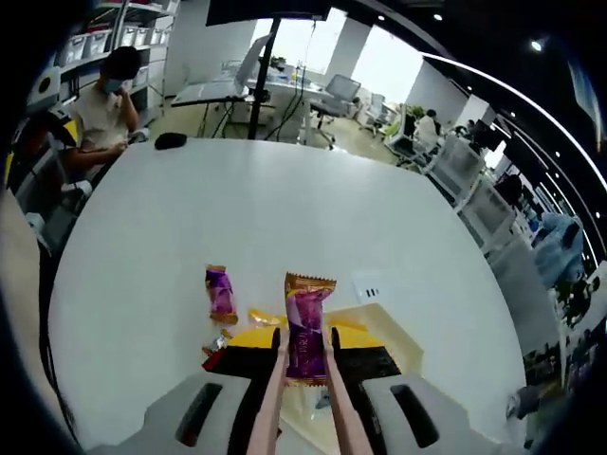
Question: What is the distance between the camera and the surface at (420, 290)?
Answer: 13.5 in.

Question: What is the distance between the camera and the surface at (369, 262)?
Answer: 14.0 in.

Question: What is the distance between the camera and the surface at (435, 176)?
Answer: 63.8 in.

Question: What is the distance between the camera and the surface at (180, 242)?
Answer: 10.7 in.

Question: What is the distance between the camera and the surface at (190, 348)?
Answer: 7.2 in.

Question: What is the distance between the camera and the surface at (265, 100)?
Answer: 26.9 in.

